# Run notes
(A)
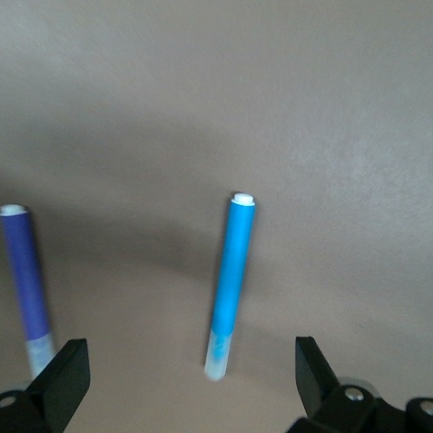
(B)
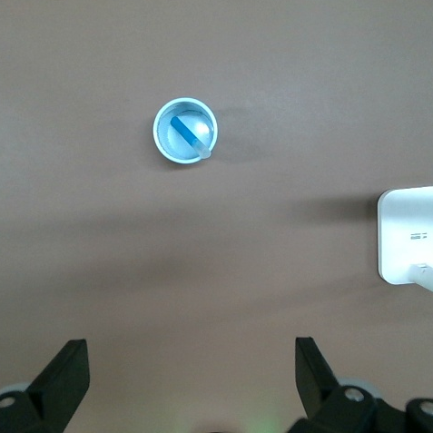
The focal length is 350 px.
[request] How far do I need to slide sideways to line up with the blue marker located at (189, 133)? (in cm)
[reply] Left: 2.5 cm.
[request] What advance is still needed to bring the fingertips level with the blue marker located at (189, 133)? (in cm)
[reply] About 37.8 cm.
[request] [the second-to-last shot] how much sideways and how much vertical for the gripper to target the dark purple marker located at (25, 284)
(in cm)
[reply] Left: 11.9 cm; up: 0.4 cm.
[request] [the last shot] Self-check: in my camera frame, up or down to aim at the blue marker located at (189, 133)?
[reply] Up.
